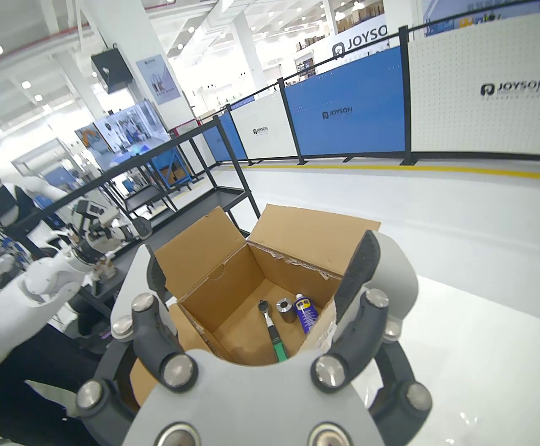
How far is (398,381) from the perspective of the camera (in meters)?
0.066

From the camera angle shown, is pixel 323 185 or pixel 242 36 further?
pixel 242 36

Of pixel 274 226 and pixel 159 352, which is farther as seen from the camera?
pixel 274 226

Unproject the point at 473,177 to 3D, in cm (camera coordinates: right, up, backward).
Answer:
(171.1, 41.3, -152.5)

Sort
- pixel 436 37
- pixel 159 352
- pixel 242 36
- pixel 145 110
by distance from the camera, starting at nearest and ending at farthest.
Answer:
pixel 159 352 → pixel 436 37 → pixel 145 110 → pixel 242 36

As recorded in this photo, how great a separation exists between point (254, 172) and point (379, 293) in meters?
3.595

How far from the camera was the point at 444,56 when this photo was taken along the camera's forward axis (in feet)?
4.402

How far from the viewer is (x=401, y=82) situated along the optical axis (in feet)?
5.503

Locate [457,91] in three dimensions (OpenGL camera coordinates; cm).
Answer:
(151.9, 107.5, -141.3)

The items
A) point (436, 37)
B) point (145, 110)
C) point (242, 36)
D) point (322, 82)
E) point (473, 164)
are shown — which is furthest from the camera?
point (242, 36)

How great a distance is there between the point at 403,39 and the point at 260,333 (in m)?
2.355

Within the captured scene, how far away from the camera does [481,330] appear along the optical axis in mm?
332

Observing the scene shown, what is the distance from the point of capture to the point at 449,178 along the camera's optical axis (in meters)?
1.624

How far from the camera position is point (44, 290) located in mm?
408

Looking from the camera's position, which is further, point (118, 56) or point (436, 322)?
point (118, 56)

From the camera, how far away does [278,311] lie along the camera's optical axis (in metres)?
0.477

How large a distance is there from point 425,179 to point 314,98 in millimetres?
1539

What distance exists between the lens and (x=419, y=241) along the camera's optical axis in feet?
4.236

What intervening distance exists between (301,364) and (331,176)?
2590 mm

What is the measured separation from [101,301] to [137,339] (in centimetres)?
83.4

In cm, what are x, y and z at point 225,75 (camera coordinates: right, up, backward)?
(-90.9, 370.5, -475.5)

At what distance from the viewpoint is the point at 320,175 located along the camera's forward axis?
101.07 inches

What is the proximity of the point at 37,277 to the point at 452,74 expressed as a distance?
251.4cm
